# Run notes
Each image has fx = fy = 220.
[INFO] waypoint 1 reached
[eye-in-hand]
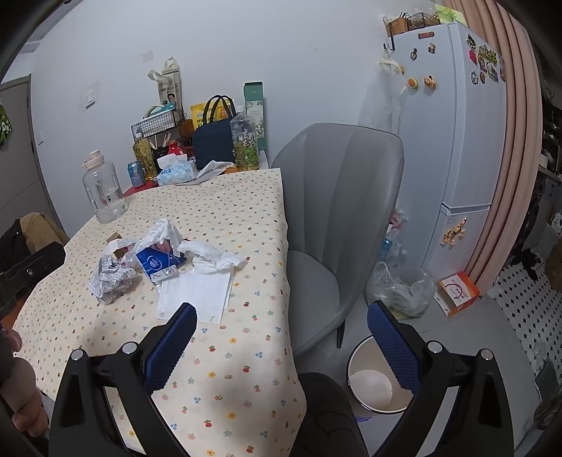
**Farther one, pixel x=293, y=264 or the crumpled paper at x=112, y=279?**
pixel x=293, y=264

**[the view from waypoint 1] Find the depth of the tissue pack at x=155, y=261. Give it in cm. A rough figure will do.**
29

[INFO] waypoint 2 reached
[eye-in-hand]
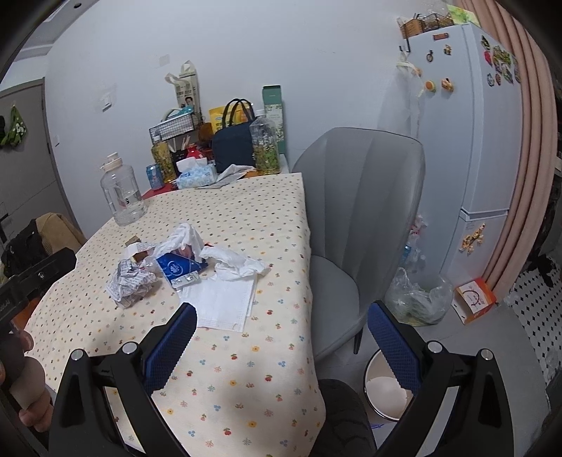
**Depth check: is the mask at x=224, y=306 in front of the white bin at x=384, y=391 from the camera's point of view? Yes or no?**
yes

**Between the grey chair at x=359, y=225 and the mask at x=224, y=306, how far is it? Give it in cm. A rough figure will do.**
49

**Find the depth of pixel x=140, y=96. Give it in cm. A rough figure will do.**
83

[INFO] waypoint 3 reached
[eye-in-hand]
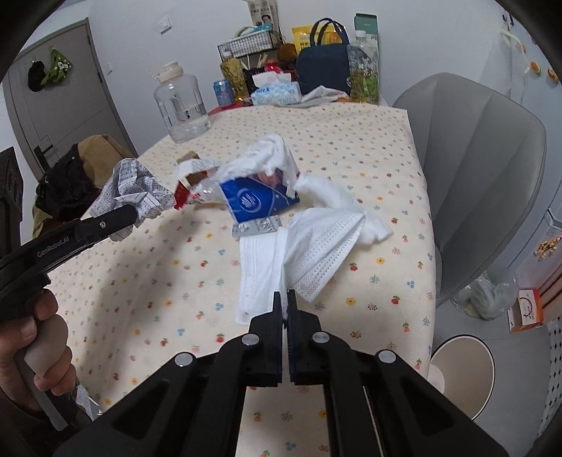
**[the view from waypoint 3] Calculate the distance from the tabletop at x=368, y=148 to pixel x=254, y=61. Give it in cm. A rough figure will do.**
77

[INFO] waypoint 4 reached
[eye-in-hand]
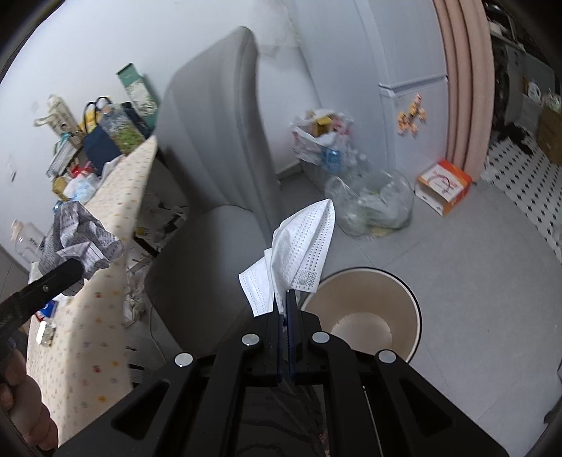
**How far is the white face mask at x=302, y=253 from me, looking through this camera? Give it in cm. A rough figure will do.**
14

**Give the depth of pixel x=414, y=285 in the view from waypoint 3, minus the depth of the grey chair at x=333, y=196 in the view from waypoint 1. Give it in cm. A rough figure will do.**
-49

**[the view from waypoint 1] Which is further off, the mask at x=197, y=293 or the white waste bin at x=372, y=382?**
white waste bin

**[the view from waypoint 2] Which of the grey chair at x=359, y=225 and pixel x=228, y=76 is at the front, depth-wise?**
grey chair at x=359, y=225

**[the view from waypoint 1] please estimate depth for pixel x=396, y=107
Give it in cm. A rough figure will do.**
83

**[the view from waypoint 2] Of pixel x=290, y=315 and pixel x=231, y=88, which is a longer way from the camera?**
pixel x=231, y=88

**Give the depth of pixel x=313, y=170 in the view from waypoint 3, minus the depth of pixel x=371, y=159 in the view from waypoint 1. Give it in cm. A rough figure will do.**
-21

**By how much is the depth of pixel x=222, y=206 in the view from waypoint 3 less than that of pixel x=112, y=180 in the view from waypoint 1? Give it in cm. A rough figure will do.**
23

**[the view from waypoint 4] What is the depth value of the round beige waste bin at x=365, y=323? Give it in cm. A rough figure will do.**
54

